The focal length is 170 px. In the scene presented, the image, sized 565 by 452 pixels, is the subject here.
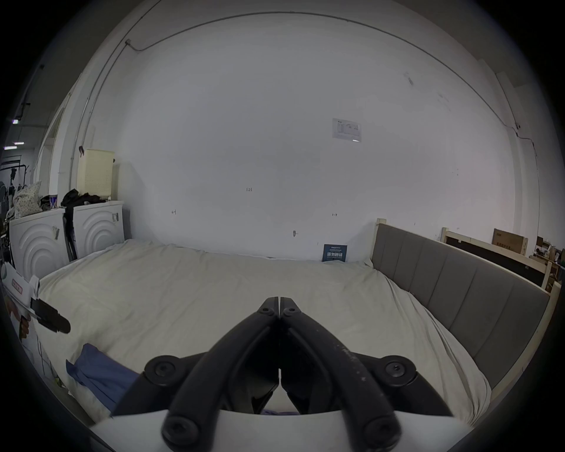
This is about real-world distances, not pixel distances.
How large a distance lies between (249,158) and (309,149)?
0.42 meters

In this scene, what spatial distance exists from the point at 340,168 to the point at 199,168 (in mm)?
1037

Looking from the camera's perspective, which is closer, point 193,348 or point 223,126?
point 193,348

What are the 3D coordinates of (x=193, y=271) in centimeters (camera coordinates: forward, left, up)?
(78.3, 47.4, -23.8)

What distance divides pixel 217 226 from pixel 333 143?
3.414 ft

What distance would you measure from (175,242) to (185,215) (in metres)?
0.26

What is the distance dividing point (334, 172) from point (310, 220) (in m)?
0.38

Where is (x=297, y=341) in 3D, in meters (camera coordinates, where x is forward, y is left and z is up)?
(0.067, -0.007, -0.054)

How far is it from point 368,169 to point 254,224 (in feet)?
3.05

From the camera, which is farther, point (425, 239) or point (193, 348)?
point (425, 239)

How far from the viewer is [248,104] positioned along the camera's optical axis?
1.02 meters

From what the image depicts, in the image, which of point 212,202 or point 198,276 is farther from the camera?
point 212,202

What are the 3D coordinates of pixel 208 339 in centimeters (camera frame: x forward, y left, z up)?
(38.5, 21.8, -33.2)

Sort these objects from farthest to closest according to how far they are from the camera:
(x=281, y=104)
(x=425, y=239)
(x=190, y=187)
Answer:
(x=190, y=187) > (x=281, y=104) > (x=425, y=239)

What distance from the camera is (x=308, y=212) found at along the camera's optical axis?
1.15 metres

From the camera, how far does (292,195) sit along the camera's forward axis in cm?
113.4

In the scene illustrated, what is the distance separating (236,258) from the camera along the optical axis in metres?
1.05

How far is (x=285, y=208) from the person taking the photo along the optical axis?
1.15 m

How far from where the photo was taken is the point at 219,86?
989 millimetres

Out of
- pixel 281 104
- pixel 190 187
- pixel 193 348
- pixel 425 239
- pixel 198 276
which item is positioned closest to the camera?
pixel 193 348

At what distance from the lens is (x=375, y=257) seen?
1013mm

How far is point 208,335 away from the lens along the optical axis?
404 millimetres

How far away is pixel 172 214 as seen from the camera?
117.8 cm
